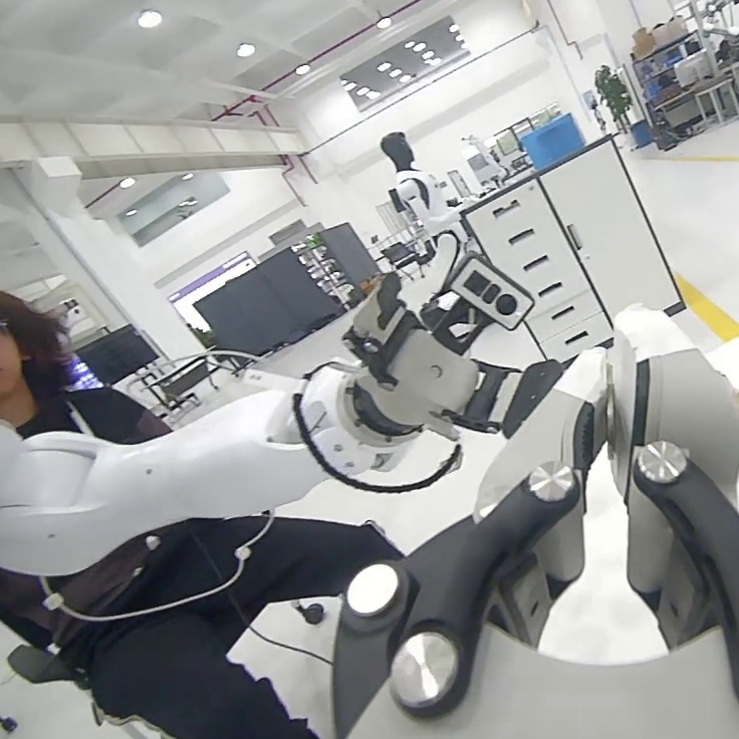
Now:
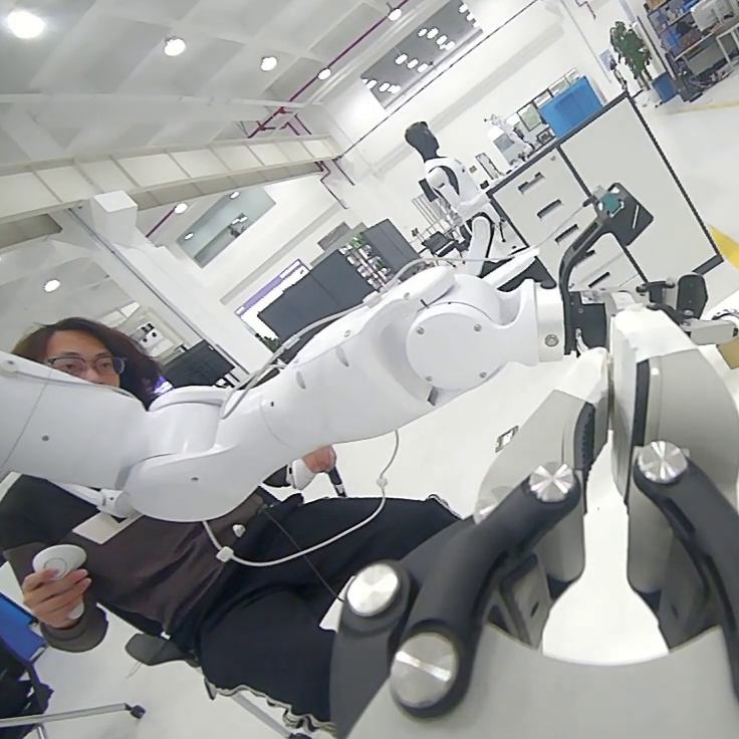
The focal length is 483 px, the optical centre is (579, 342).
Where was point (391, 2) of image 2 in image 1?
[381, 10]
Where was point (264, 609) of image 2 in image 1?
[169, 634]
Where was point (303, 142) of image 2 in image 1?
[270, 133]
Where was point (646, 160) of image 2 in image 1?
[621, 201]
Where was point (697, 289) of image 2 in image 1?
hidden
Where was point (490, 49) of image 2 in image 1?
[475, 72]
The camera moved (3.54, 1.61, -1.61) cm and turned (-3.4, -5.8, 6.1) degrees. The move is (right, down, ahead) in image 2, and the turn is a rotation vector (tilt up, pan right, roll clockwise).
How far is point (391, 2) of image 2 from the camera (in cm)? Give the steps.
In image 1: (381, 10)
Lens distortion: too large to triangulate
Depth ≈ 555.7 cm
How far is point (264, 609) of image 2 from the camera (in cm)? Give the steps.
In image 1: (169, 634)
Lens distortion: too large to triangulate
Depth ≈ 106.5 cm
